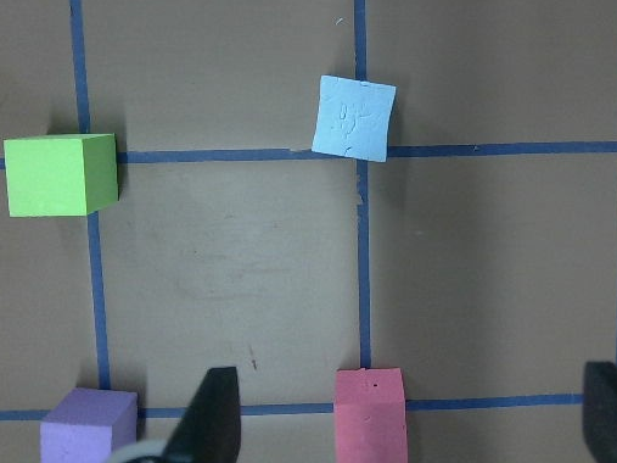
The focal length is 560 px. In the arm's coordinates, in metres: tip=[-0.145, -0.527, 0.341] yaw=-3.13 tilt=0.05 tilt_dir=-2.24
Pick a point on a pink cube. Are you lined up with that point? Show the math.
Pink cube: pixel (369, 403)
Where the gripper would land: (369, 208)
Error right in the picture ≈ -0.004 m
Error up in the picture ≈ -0.157 m
Picture right, in the arm's axes = (cos(yaw), sin(yaw)) = (cos(-3.13), sin(-3.13)) = (-1.000, -0.012)
Picture up, in the arm's axes = (-sin(yaw), cos(yaw)) = (0.012, -1.000)
Move = error right × picture right + error up × picture up = -0.004 × (-1.000, -0.012) + (-0.157) × (0.012, -1.000) = (0.002, 0.157) m
Goal = tip + move = (-0.145, -0.527) + (0.002, 0.157) = (-0.143, -0.370) m
Distance to move = √(0.002² + 0.157²) = 0.157 m
Lined up (within 0.02 m)? 0.157 ≥ 0.02, so no
